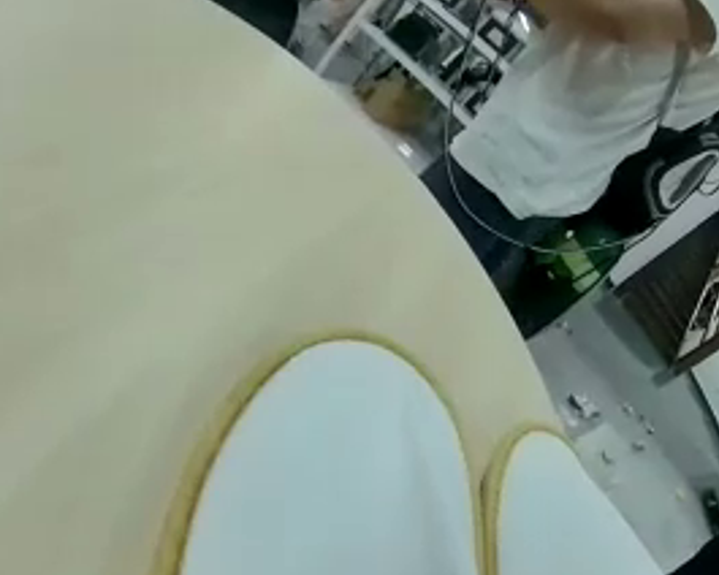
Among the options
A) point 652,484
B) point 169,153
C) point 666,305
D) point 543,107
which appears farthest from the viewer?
point 666,305

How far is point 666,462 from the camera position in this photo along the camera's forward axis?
2.492 meters

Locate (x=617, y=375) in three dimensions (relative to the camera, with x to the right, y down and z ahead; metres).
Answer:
(2.161, 0.656, 2.973)

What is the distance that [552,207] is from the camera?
29.35 inches

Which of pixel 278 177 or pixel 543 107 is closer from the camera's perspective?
pixel 278 177

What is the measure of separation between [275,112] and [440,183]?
529 mm

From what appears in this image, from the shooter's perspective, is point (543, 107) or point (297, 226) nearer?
point (297, 226)

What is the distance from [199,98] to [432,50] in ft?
9.743

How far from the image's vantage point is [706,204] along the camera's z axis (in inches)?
144.69

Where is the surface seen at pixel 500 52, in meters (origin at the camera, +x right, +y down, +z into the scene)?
(0.779, -1.489, 2.423)

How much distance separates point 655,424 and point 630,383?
442 millimetres

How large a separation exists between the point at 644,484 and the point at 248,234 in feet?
9.552

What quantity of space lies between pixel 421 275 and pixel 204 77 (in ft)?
0.755

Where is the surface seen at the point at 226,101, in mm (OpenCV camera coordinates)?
(-101, -141, 319)

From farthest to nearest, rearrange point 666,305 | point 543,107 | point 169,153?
1. point 666,305
2. point 543,107
3. point 169,153

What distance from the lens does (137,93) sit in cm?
26.4

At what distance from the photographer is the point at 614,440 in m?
2.170

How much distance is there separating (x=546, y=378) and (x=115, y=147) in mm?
2390

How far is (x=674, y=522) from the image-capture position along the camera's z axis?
1.979 meters

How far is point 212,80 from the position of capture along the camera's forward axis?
1.086ft

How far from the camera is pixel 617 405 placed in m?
2.585

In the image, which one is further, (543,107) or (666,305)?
(666,305)

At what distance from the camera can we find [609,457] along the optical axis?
1.990 metres
